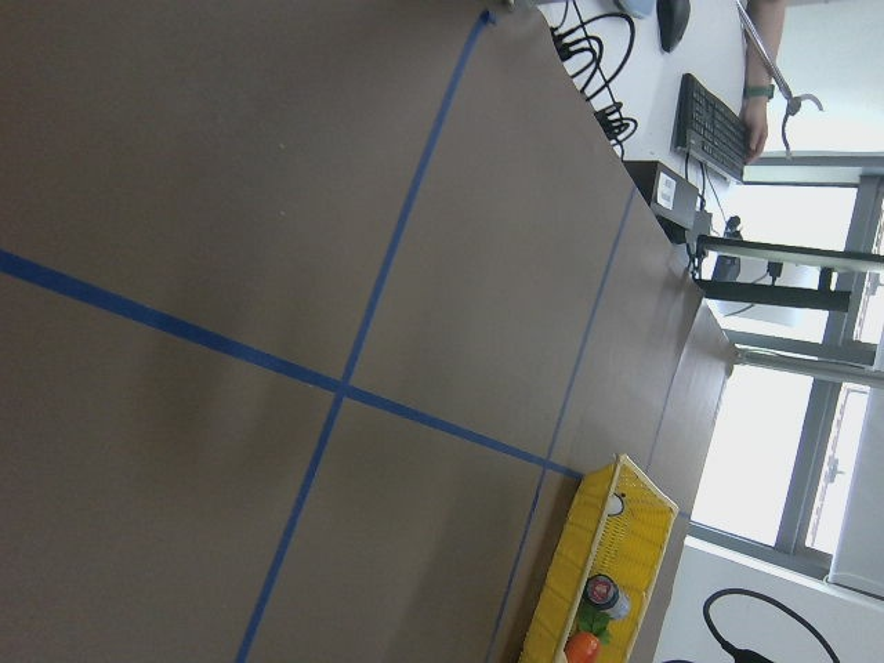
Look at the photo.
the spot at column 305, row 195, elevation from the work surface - 0.000 metres
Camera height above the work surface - 0.350 metres
